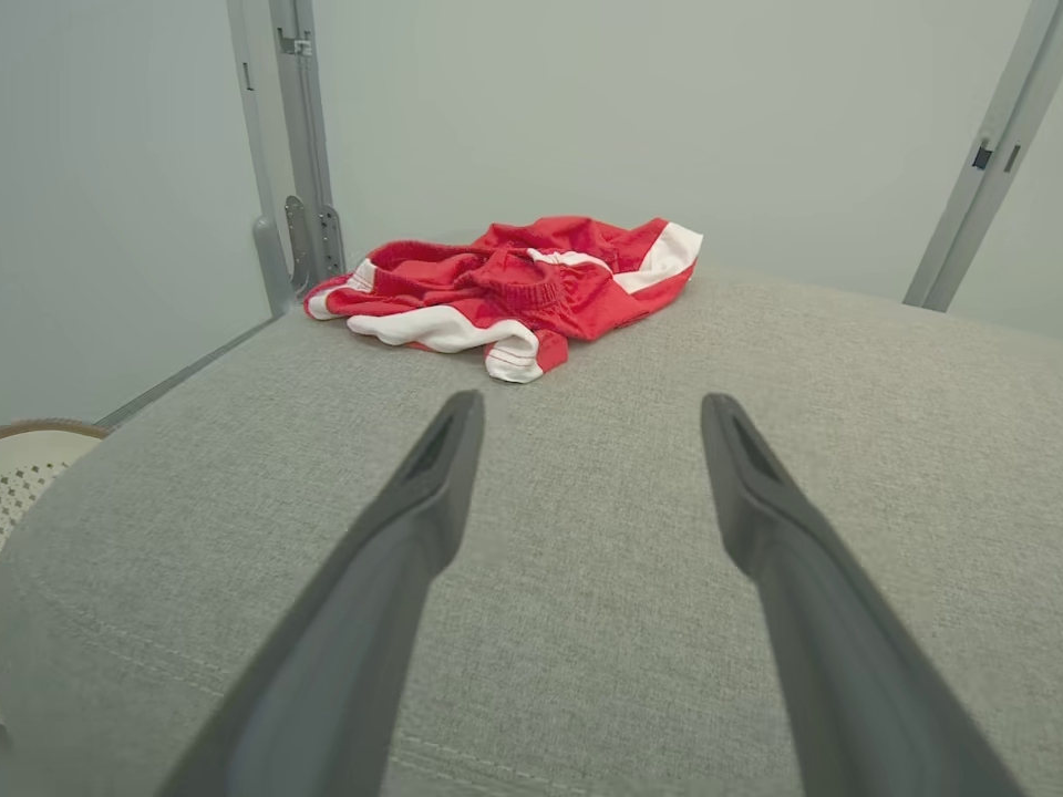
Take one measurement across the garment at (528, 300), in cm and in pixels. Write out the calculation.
True size ≈ 25.7 cm
Edge pixels: (347, 323), (685, 281)
Size in the image = √((685 - 347)² + (323 - 281)²) = 341 px
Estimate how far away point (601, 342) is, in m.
0.370
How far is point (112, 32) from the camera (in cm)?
57.4
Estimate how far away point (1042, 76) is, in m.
0.641
